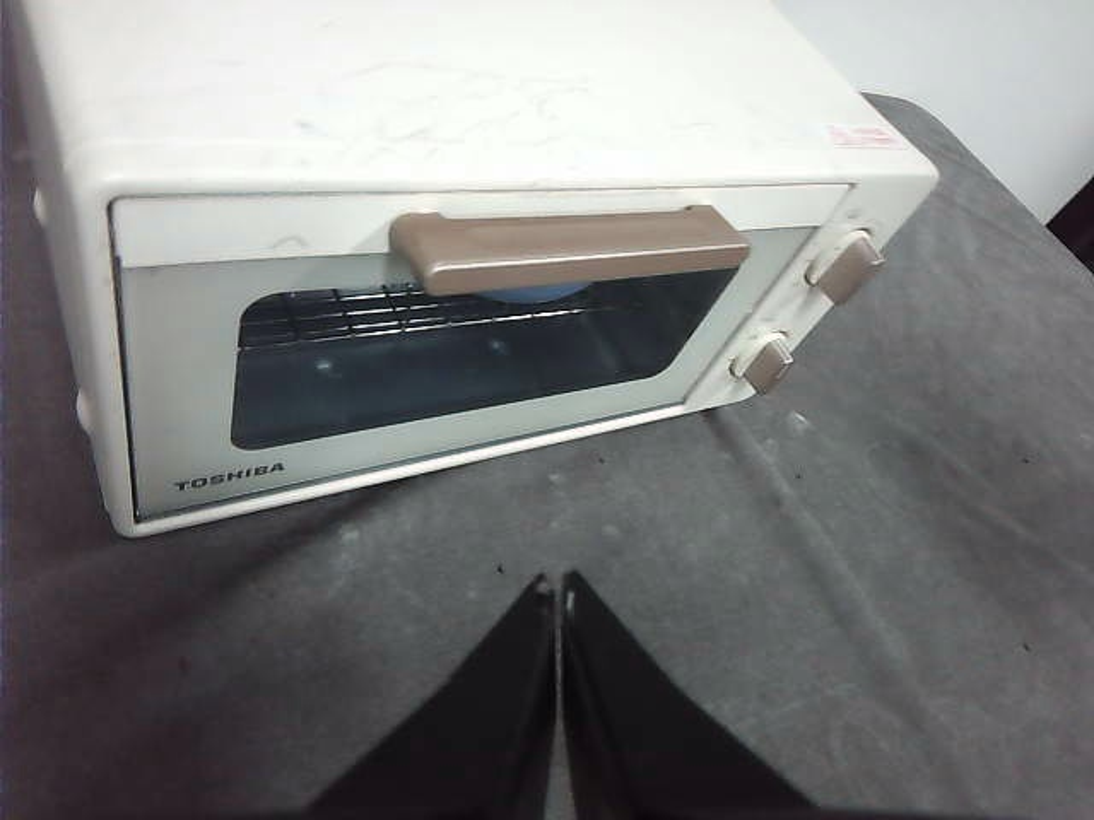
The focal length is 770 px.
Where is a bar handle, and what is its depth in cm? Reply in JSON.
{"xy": [510, 251], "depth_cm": 24.3}
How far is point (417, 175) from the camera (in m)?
0.23
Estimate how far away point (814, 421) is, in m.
0.56
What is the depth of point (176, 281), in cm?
22.3
